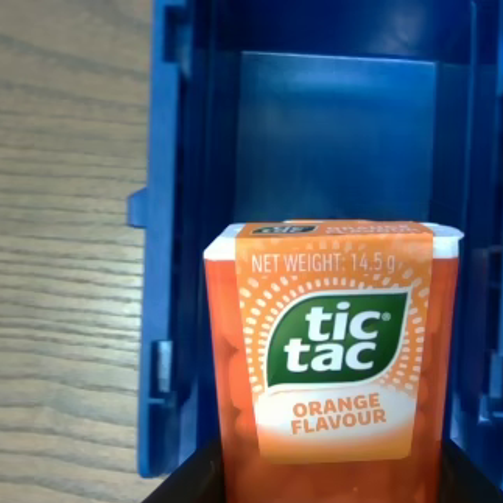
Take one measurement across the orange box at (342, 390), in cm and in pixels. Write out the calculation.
True span ≈ 3.5 cm
Endpoints: (218, 390), (444, 390)
Span in the image = 444 − 218 = 226 px
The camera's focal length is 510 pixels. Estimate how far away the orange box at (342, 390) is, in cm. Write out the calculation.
Distance from the camera = focal length × true span / span in the image = 510 × 3.5 / 226 = 7.9 cm
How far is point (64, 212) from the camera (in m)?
0.205
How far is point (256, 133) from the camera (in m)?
0.207
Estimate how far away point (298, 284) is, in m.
0.074
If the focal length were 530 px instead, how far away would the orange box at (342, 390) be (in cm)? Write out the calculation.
Distance from the camera = focal length × true span / span in the image = 530 × 3.5 / 226 = 8.2 cm
